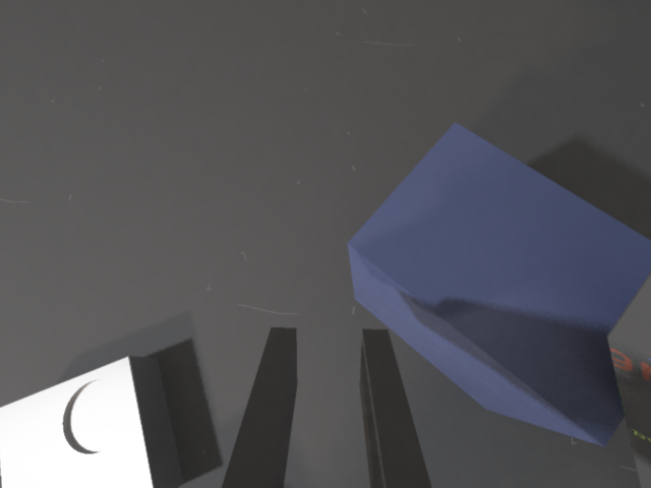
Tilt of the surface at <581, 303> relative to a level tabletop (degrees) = 0
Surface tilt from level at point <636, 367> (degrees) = 90
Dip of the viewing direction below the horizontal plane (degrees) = 70
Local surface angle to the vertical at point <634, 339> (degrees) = 52
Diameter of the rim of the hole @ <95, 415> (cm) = 4.1
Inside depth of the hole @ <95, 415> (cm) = 0.4
